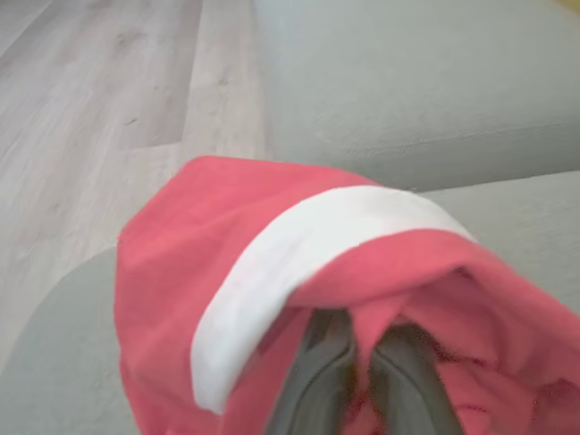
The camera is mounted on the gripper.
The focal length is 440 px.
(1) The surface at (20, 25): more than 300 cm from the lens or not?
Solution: no
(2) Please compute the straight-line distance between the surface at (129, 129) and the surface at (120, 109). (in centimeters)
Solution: 12.9
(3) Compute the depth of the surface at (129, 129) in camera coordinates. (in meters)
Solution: 1.277
